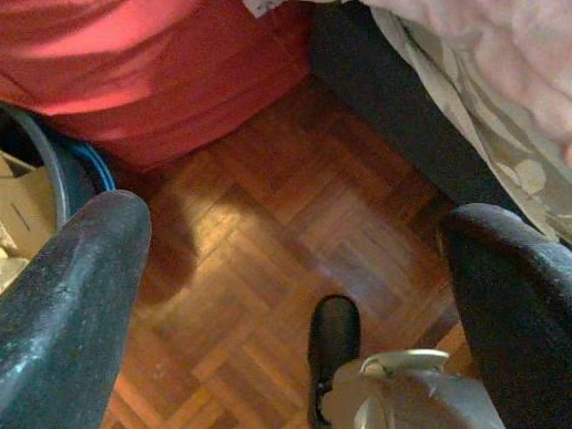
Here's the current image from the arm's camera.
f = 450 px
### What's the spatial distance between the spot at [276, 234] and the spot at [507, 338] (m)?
0.581 m

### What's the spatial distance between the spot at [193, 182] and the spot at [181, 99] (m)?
0.207 m

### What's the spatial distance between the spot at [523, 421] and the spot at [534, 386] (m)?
0.008 m

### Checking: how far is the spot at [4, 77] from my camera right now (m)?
0.324 m

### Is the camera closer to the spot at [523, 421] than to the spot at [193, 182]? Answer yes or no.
yes

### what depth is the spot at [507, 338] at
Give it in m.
0.079 m

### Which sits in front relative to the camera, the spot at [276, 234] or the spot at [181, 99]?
the spot at [181, 99]

